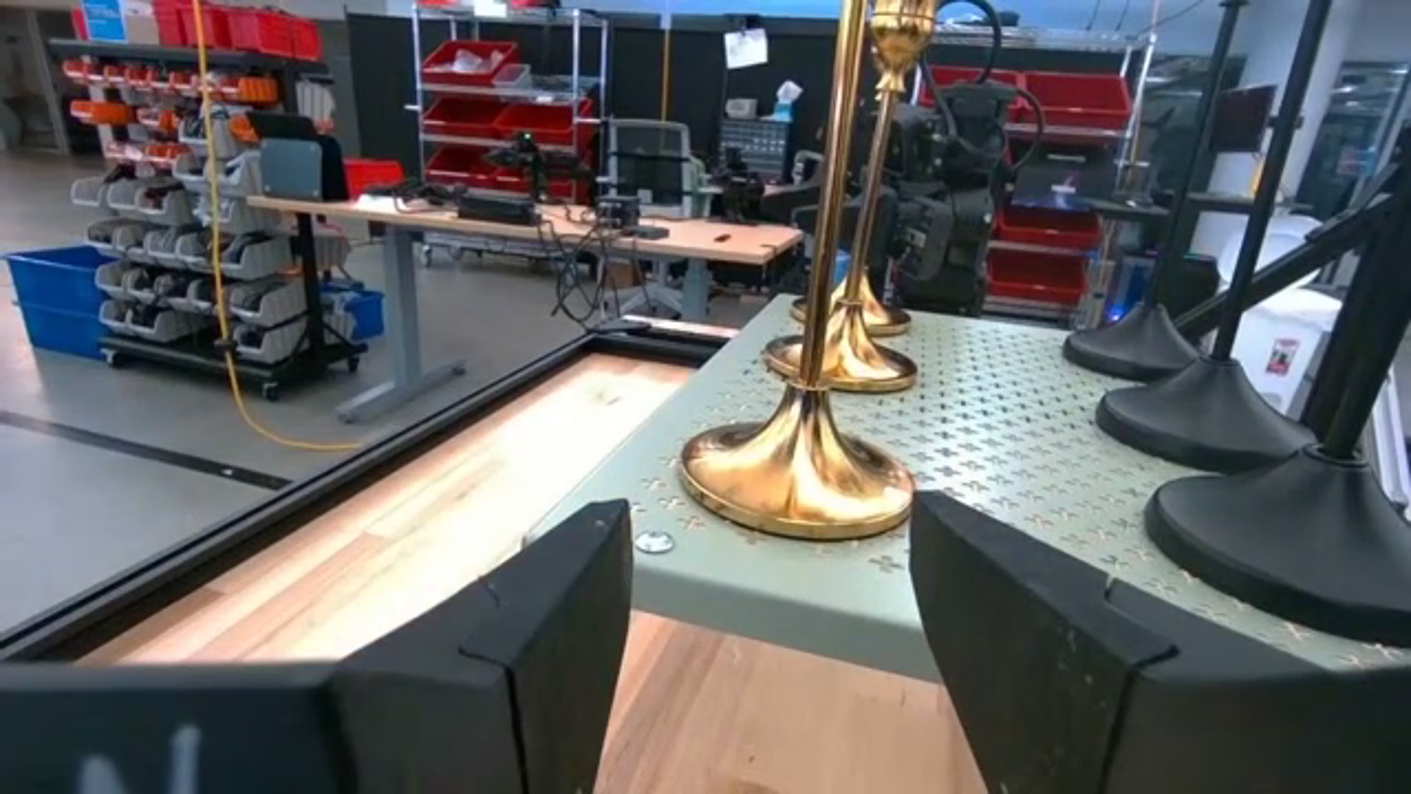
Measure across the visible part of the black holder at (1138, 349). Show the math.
Actual size ≈ 4.8 cm
Edge pixels: (1087, 369), (1176, 330)
Apparent size = √((1176 - 1087)² + (369 - 330)²) = 97 px
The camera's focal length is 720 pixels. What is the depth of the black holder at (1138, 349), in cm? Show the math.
Distance = focal length · actual size / apparent size = 720 · 4.8 / 97 = 35.6 cm
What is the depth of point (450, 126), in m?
4.738
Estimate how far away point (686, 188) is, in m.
3.858
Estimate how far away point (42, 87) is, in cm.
467.8
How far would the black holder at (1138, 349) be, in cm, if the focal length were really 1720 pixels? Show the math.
Distance = focal length · actual size / apparent size = 1720 · 4.8 / 97 = 85.1 cm
